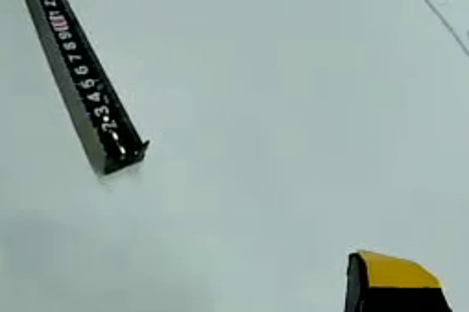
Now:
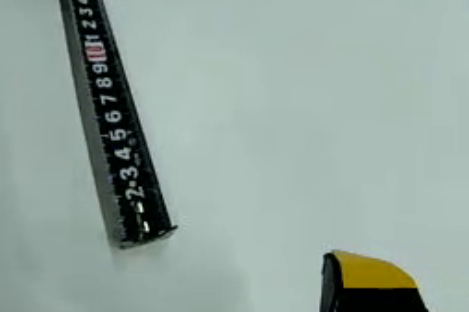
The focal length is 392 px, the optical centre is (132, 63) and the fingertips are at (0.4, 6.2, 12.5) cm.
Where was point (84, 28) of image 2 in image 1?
[47, 7]
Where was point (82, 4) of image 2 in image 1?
out of view
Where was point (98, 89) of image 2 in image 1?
[74, 69]
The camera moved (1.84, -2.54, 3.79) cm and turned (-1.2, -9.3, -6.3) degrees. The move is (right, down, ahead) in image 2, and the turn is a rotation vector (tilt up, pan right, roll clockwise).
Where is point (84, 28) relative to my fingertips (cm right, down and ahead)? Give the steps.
Match in image 1: (47, 7)
Lens distortion: small
Without the rotation = (47, 7) rotated by (1.2, 9.3, 6.3) degrees = (119, -6)
Parallax in x = 119 − 84 = 35 px
Pixels from centre = 119 − 132 = -13 px
Depth = (focal length × move right − pixels from centre × move ahead) / parallax = (392 × 1.84 − (-13) × 3.79) / 35 = (721.28 − (-49.27)) / 35 = 770.55 / 35 = 22.0 cm
Right of the camera = (x − centre x) × depth / focal length = (84 − 132) × 22.0 / 392 = -2.7 cm
Down from the camera = (y − centre y) × depth / focal length = (28 − 63) × 22.0 / 392 = -2.0 cm
Offset = (right, down, depth) − fingertips = (-2.7, -2.0, 22.0) − (0.4, 6.2, 12.5) = (-3.1, -8.2, 9.5) cm
Is that point where the fingertips would close? no
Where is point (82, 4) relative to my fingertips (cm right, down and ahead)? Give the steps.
Match in image 1: out of view, so can't triangulate
Estimated depth ≈ 23.1 cm
Right of the camera = (x − centre x) × depth / focal length = (82 − 132) × 23.1 / 392 = -2.9 cm
Down from the camera = (y − centre y) × depth / focal length = (4 − 63) × 23.1 / 392 = -3.5 cm
Offset = (right, down, depth) − fingertips = (-2.9, -3.5, 23.1) − (0.4, 6.2, 12.5) = (-3.3, -9.7, 10.6) cm
Is that point where the fingertips would close? no
